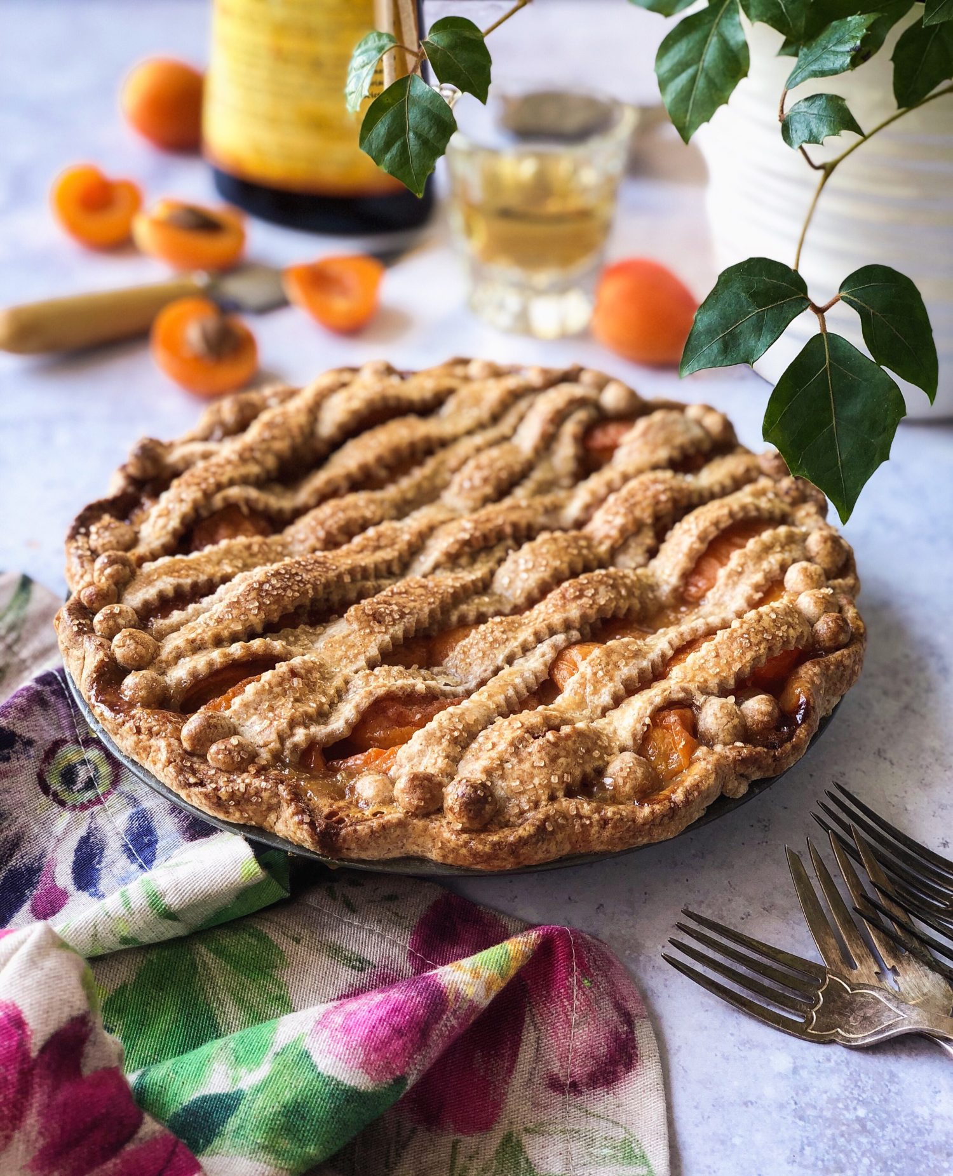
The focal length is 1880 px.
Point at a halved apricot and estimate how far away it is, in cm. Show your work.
Pixel: (190, 236)
Opposite edges: (132, 227), (244, 243)
Span in pixels = √((244 - 132)² + (243 - 227)²) = 113 px
True span ≈ 4.7 cm
Distance from the camera = focal length · true span / span in pixels = 1880 · 4.7 / 113 = 78.2 cm
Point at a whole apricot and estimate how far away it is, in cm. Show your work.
Pixel: (643, 312)
Opposite edges: (614, 265), (675, 363)
Span in pixels = √((675 - 614)² + (363 - 265)²) = 115 px
True span ≈ 4.5 cm
Distance from the camera = focal length · true span / span in pixels = 1880 · 4.5 / 115 = 73.6 cm
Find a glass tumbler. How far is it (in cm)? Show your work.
Pixel: (537, 202)
Opposite edges: (525, 331), (546, 89)
Span in pixels = √((546 - 525)² + (331 - 89)²) = 243 px
True span ≈ 9.6 cm
Distance from the camera = focal length · true span / span in pixels = 1880 · 9.6 / 243 = 74.3 cm
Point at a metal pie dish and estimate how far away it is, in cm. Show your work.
Pixel: (413, 865)
Opposite edges: (101, 741), (790, 770)
Span in pixels = √((790 - 101)² + (770 - 741)²) = 690 px
True span ≈ 18.5 cm
Distance from the camera = focal length · true span / span in pixels = 1880 · 18.5 / 690 = 50.4 cm
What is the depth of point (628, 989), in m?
0.510
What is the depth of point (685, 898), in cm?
53.2
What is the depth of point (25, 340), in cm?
72.4
